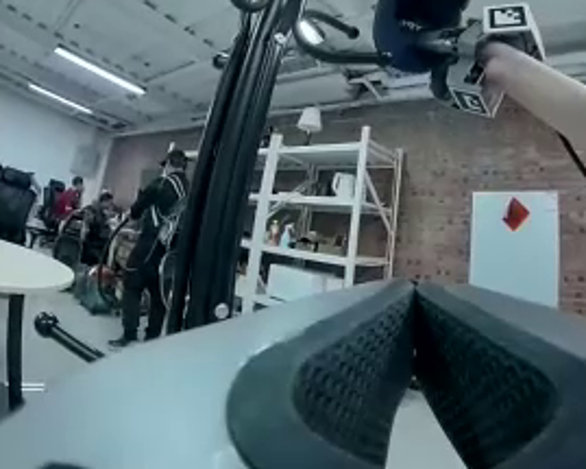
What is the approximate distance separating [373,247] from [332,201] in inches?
27.66

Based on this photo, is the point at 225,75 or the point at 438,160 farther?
the point at 438,160

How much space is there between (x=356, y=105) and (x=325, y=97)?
335 mm

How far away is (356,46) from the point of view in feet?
8.67

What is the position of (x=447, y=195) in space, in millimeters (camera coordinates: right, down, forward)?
(1243, -274, 2511)

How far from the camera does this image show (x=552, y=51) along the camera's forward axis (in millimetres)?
1869

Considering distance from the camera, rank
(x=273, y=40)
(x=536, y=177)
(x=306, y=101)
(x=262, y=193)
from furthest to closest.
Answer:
(x=306, y=101)
(x=262, y=193)
(x=536, y=177)
(x=273, y=40)

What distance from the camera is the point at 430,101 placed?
8.623 feet

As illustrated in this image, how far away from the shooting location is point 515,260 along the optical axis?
1.65 m

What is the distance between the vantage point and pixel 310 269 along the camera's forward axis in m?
3.01

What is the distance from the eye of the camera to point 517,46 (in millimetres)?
302

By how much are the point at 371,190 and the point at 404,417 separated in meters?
1.60

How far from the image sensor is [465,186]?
7.900ft

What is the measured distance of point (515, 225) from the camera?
164.6 cm

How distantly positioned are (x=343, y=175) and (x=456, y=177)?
3.128 ft

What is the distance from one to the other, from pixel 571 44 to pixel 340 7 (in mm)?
1974

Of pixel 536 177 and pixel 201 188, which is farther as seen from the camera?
pixel 536 177

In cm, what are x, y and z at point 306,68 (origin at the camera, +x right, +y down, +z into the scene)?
(5.2, -145.8, 275.8)

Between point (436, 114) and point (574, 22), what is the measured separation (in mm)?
1429

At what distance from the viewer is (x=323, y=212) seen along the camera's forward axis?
129.99 inches

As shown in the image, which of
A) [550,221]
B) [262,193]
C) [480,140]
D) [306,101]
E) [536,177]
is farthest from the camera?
[306,101]

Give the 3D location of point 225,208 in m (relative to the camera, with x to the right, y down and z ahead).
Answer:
(-0.057, -0.021, 0.295)

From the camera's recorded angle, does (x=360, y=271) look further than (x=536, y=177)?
Yes
